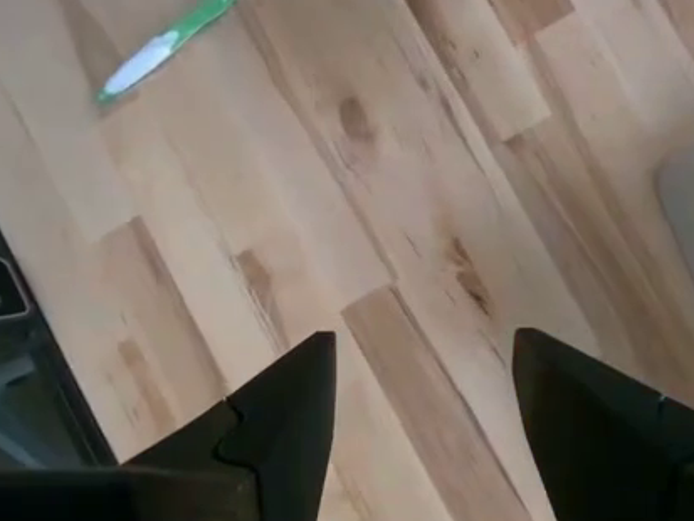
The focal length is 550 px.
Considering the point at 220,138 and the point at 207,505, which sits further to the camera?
the point at 220,138

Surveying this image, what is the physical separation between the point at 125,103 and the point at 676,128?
357 millimetres

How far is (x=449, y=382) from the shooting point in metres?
0.340

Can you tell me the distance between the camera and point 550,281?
0.329m

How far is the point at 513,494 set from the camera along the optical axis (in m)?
0.334

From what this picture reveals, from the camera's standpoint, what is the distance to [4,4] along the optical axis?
39.1cm

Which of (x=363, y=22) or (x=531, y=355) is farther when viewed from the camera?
(x=363, y=22)

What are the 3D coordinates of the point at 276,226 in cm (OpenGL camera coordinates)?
(-4.5, 2.3, -35.9)

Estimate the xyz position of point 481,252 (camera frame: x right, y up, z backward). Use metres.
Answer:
(0.085, 0.005, -0.336)

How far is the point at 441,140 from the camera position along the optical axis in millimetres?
340

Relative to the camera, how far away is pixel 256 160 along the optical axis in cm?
36.1

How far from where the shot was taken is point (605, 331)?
32.3cm

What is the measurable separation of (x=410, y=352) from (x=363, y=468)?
3.19 inches

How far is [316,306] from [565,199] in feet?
0.560

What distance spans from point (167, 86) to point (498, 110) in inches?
8.65

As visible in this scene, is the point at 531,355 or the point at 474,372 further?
the point at 474,372

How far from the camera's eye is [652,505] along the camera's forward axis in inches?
2.35

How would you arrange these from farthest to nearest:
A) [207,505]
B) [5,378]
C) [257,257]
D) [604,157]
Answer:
[5,378] → [257,257] → [604,157] → [207,505]

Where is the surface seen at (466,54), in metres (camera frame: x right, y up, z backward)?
(0.076, 0.130, -0.337)

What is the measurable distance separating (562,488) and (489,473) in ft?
0.906

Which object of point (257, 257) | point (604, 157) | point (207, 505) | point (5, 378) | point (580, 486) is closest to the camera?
point (207, 505)

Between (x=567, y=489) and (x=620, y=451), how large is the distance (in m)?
0.020

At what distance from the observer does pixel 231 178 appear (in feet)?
1.193
